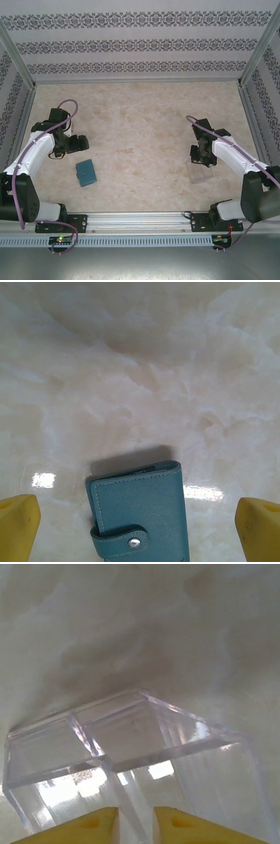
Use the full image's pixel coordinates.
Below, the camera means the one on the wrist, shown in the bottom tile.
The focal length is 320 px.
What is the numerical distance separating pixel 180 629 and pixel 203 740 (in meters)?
0.048

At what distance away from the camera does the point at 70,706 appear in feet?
0.429

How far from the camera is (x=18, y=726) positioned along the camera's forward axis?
0.132 meters

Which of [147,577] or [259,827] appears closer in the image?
[147,577]

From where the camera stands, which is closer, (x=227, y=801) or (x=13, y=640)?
(x=13, y=640)

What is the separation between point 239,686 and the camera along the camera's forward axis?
0.429 feet

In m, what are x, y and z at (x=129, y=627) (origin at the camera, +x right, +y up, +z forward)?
(-0.004, 0.029, 0.122)

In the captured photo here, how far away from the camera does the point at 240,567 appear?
0.117 m

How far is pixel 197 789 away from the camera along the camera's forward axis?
0.475 ft

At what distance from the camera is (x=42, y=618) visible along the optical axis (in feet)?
0.393

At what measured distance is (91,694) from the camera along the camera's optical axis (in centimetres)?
12.9

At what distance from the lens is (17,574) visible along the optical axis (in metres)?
0.115

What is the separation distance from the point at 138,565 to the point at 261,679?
0.215ft

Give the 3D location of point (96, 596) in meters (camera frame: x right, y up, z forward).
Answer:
(-0.016, 0.040, 0.118)

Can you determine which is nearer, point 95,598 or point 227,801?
point 95,598

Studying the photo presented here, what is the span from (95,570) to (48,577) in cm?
1.7

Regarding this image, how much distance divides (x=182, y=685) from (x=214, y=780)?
0.047m

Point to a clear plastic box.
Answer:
(118, 733)
